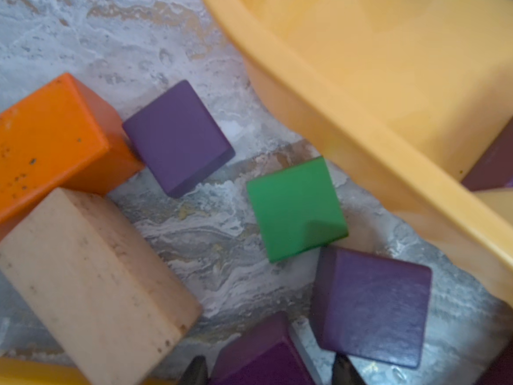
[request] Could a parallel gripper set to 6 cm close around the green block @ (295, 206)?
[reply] yes
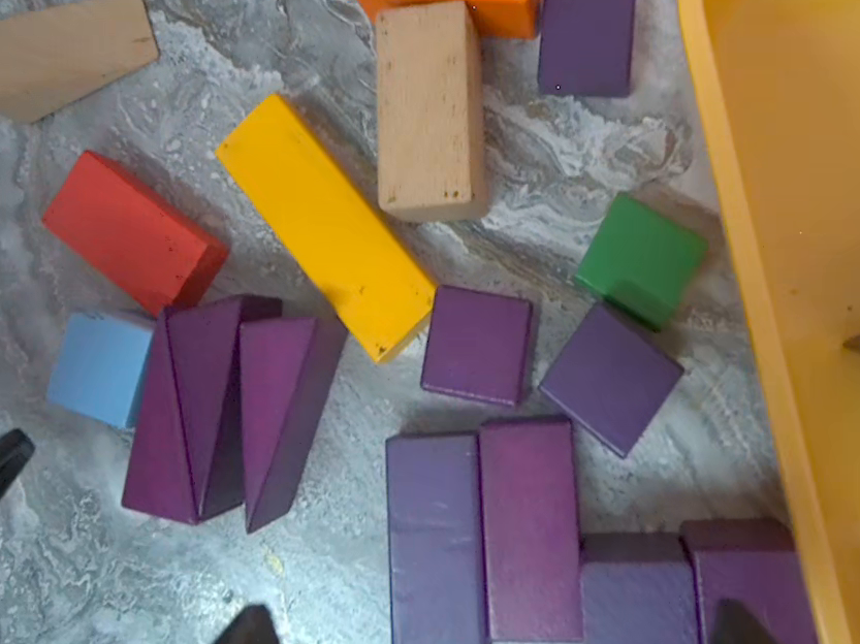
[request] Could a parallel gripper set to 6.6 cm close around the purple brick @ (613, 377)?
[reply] yes
